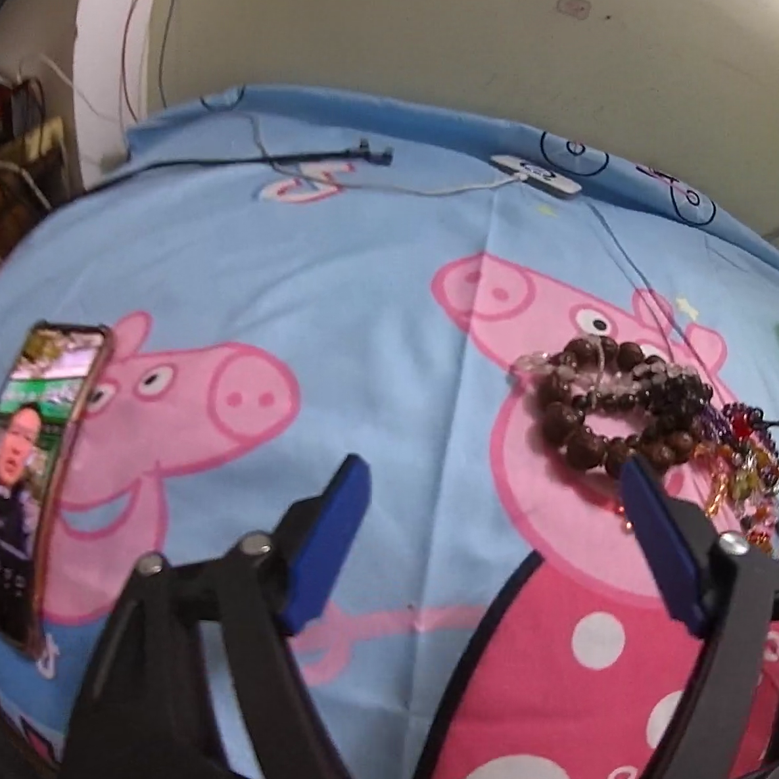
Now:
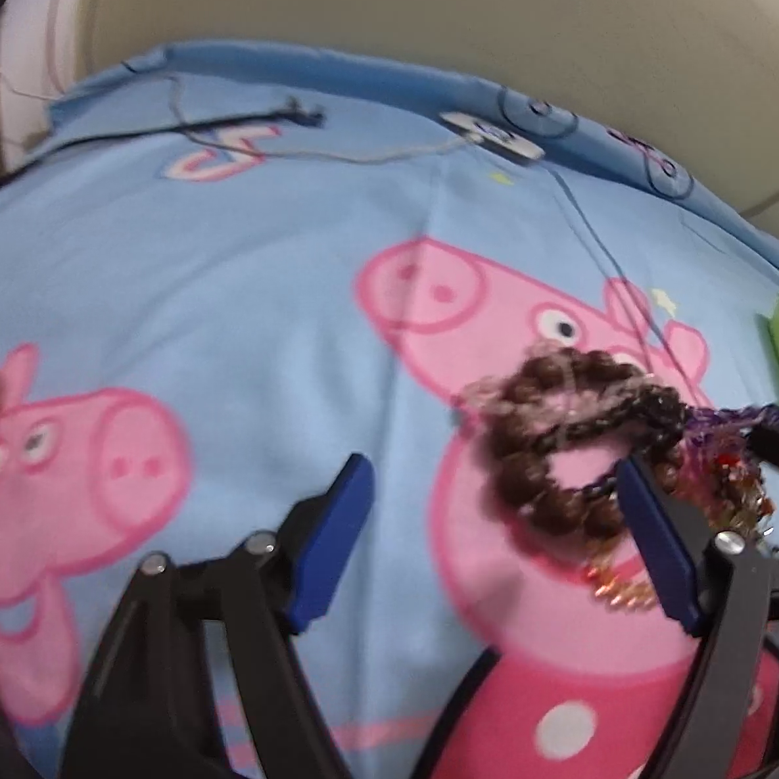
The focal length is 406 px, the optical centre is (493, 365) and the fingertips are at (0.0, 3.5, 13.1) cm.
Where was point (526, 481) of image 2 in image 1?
[566, 422]
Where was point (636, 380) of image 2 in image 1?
[660, 367]
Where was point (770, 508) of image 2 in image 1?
out of view
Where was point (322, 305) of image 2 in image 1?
[405, 297]
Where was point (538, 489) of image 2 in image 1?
[575, 429]
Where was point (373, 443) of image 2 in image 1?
[449, 393]
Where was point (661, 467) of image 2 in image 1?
[681, 434]
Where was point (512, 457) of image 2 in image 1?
[554, 404]
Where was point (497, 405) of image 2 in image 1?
[543, 367]
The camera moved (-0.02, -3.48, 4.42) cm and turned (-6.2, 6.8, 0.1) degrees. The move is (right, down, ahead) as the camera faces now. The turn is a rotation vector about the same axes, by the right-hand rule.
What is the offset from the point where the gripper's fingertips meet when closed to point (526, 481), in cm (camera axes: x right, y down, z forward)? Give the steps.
In image 1: (566, 422)
Lens distortion: small
Without the rotation = (566, 422) rotated by (6.2, -6.8, -0.1) degrees = (517, 377)
Shift in y = 377 − 481 = -104 px
Pixels from centre = 377 − 365 = 12 px
Depth = (focal length × move down − pixels from centre × move ahead) / shift = (406 × (-3.48) − 12 × 4.42) / (-104) = (-1412.88 − 53.04) / (-104) = -1465.92 / (-104) = 14.1 cm
Right of the camera = (x − centre x) × depth / focal length = (526 − 493) × 14.1 / 406 = 1.1 cm
Down from the camera = (y − centre y) × depth / focal length = (481 − 365) × 14.1 / 406 = 4.0 cm
From the fingertips = (right, down, depth) − fingertips = (1.1, 4.0, 14.1) − (0.0, 3.5, 13.1) = (1.1, 0.5, 1.0) cm
Between the fingers? maybe
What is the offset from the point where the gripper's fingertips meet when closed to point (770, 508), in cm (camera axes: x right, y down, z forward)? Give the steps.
In image 1: out of view, so can't triangulate
Depth ≈ 17.1 cm
Right of the camera ≈ 15.0 cm
Down from the camera ≈ 7.7 cm
From the fingertips = (right, down, depth) − fingertips = (15.0, 7.7, 17.1) − (0.0, 3.5, 13.1) = (15.0, 4.2, 4.0) cm
Between the fingers? no
